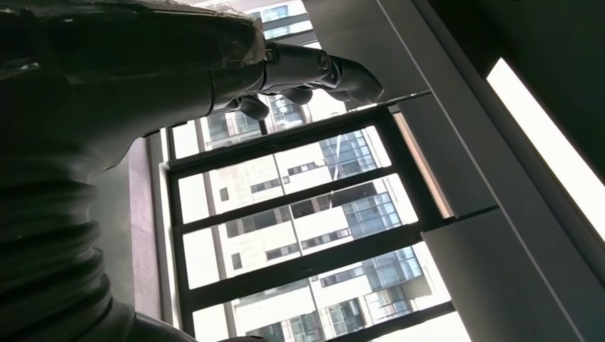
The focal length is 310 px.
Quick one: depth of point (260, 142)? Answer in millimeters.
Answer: approximately 2935 mm
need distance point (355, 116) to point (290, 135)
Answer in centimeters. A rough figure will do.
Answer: approximately 64 cm
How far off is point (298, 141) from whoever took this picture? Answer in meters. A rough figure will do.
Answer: approximately 2.93 m
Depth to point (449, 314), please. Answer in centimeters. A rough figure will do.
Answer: approximately 213 cm
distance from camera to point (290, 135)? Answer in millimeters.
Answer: approximately 2937 mm
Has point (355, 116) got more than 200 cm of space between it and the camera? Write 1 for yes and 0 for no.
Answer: 1
